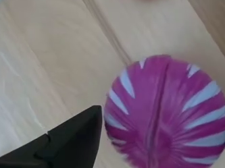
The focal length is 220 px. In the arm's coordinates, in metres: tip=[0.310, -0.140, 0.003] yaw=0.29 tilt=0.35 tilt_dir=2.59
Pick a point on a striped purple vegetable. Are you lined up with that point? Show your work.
Striped purple vegetable: at (167, 115)
Going straight down, the gripper lands at: (162, 117)
Gap right in the picture ≈ 0.006 m
Gap up in the picture ≈ 0.009 m
Picture right, in the arm's axes = (cos(yaw), sin(yaw)) = (cos(0.29), sin(0.29)) = (0.958, 0.286)
Picture up, in the arm's axes = (-sin(yaw), cos(yaw)) = (-0.286, 0.958)
Move = gap right × picture right + gap up × picture up = 0.006 × (0.958, 0.286) + 0.009 × (-0.286, 0.958) = (0.003, 0.010) m
Goal = tip + move = (0.310, -0.140) + (0.003, 0.010) = (0.313, -0.130) m
Distance to move = √(0.003² + 0.010²) = 0.010 m
Lined up (within 0.02 m)? 0.010 < 0.02, so yes
